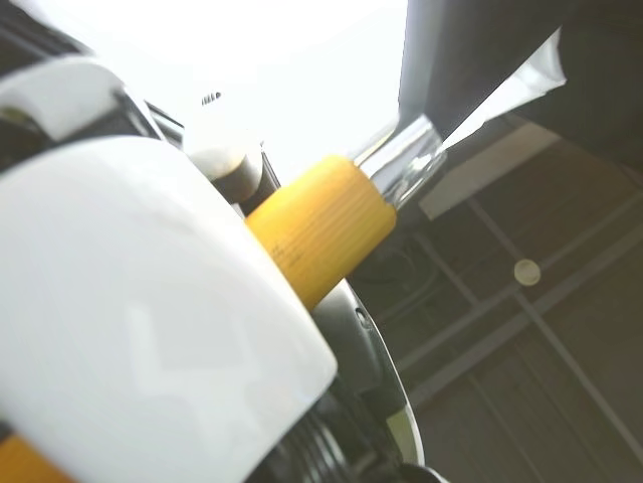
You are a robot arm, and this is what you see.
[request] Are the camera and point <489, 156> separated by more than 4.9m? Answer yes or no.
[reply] no
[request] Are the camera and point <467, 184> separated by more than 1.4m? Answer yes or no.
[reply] yes
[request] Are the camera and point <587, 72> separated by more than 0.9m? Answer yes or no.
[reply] no
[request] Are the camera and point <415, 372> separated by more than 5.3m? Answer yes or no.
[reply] no
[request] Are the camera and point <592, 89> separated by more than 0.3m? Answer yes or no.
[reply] yes
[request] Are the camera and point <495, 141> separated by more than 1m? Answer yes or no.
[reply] yes
